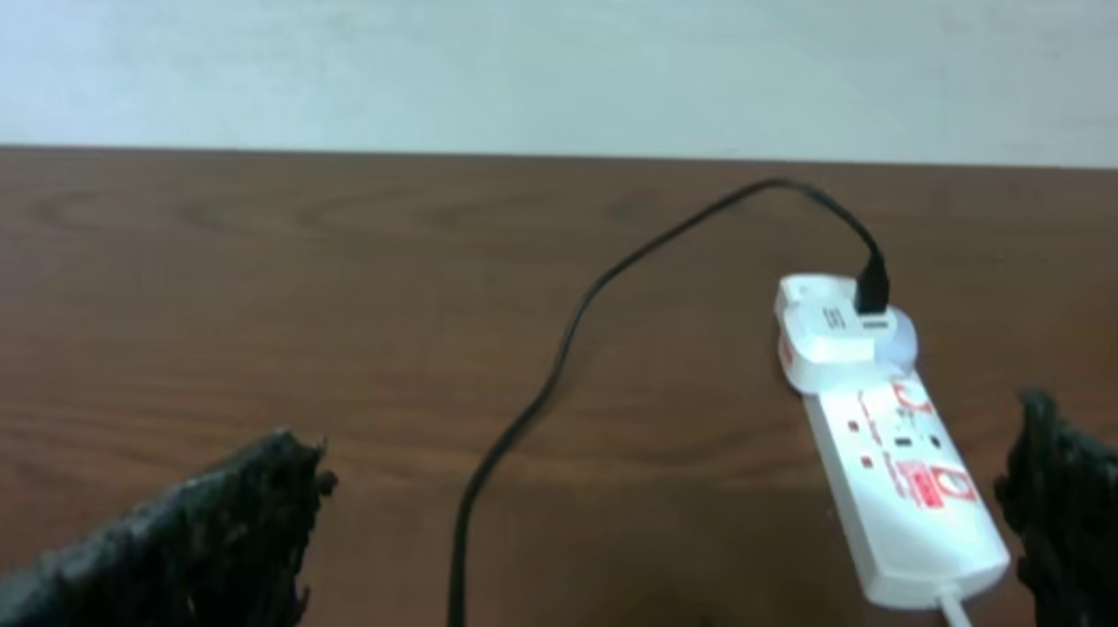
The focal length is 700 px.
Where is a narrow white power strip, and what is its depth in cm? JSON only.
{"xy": [928, 548], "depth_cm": 30.0}
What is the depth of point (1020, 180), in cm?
62.3
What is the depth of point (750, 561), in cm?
31.7
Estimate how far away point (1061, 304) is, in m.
0.478
